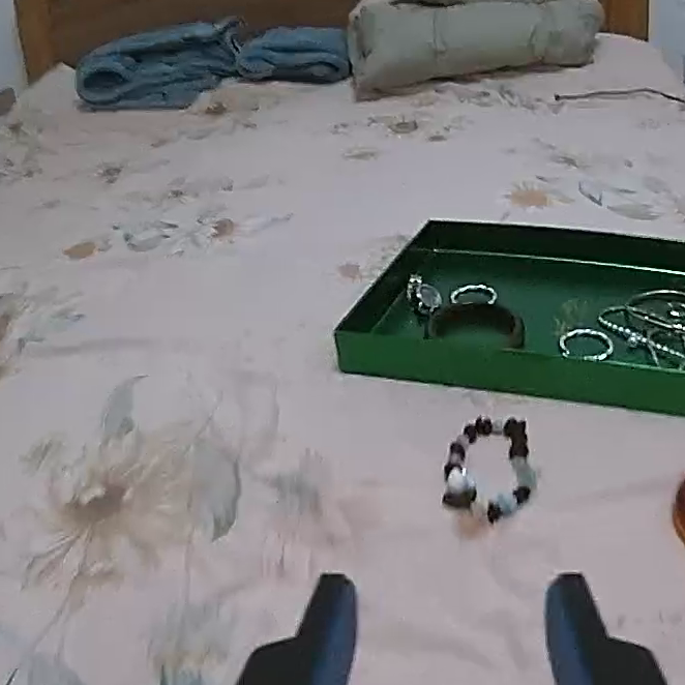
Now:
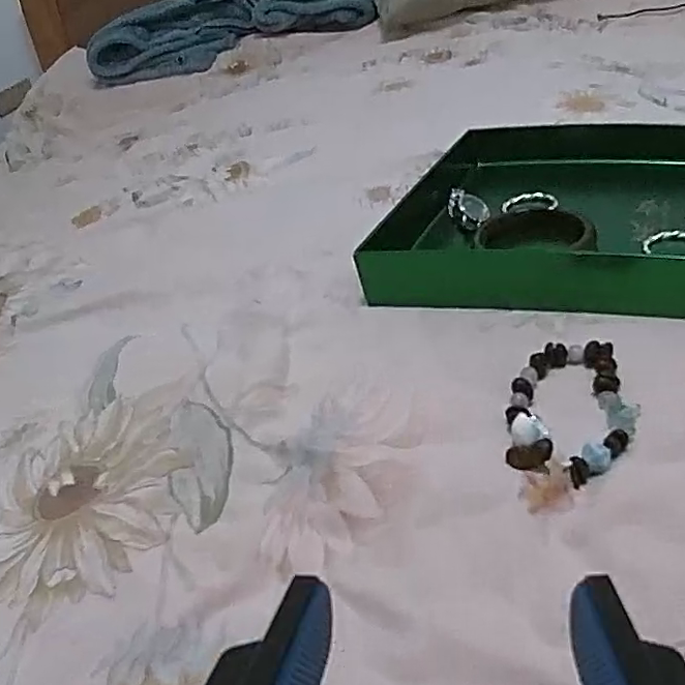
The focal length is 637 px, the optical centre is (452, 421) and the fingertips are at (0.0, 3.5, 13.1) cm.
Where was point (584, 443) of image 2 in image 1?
[499, 493]
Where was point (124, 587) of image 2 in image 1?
[156, 577]
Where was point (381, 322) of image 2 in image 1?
[351, 387]
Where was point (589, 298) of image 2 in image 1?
[513, 383]
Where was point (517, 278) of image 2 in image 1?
[459, 366]
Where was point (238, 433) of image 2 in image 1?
[243, 468]
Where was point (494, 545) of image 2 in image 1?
[431, 560]
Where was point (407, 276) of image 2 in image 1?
[373, 354]
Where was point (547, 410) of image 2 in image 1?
[474, 467]
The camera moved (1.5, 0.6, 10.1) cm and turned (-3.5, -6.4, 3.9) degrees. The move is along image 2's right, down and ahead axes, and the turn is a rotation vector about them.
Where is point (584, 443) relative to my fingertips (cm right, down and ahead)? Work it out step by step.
Match in image 1: (499, 493)
Lens distortion: small
Corrected for the turn = (499, 493) rotated by (3.5, 6.4, -3.9) degrees = (575, 449)
Shift in x = 575 - 584 = -9 px, too small to triangulate
Depth ≈ 24.6 cm
Right of the camera = (x - centre x) × depth / focal length = (584 - 452) × 24.6 / 637 = 5.1 cm
Down from the camera = (y - centre y) × depth / focal length = (443 - 421) × 24.6 / 637 = 0.8 cm
From the fingertips = (right, down, depth) - fingertips = (5.1, 0.8, 24.6) - (0.0, 3.5, 13.1) = (5.1, -2.7, 11.5) cm
Between the fingers? no
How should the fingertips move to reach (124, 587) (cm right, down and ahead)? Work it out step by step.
Match in image 1: (156, 577)
Lens distortion: large, but it mostly cancels out here
Corrected for the turn = (156, 577) rotated by (3.5, 6.4, -3.9) degrees = (251, 547)
Shift in x = 251 - 124 = 127 px
Pixels from centre = 251 - 452 = -201 px
Depth = (focal length × move right - pixels from centre × move ahead) / shift = (637 × 1.5 - (-201) × 10.1) / 127 = (955.5 - (-2030.1)) / 127 = 2985.6 / 127 = 23.5 cm
Right of the camera ≈ -13.7 cm
Down from the camera ≈ 6.9 cm
From the fingertips = (right, down, depth) - fingertips = (-13.7, 6.9, 23.5) - (0.0, 3.5, 13.1) = (-13.7, 3.4, 10.4) cm
Between the fingers? no
